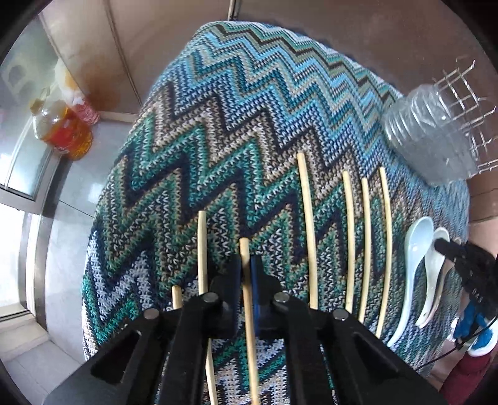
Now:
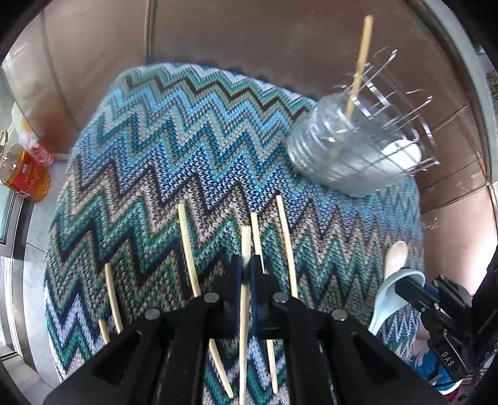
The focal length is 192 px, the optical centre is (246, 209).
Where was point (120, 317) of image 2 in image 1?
[206, 284]
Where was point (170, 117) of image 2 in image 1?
[276, 68]
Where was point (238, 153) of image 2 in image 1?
[347, 118]
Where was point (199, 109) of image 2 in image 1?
[304, 68]
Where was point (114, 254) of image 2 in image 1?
[213, 199]
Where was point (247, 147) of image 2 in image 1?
[353, 114]
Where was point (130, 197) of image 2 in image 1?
[241, 136]
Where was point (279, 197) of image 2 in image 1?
[383, 168]
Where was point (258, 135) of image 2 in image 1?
[360, 106]
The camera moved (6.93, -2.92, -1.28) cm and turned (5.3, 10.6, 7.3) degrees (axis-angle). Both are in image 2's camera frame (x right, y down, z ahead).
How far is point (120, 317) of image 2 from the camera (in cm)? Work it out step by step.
In image 1: (206, 284)
Lens distortion: too large to triangulate
Depth ≈ 11.8 cm
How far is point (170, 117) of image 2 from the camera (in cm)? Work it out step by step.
In image 1: (276, 68)
Lens distortion: too large to triangulate
Depth ≈ 18.6 cm
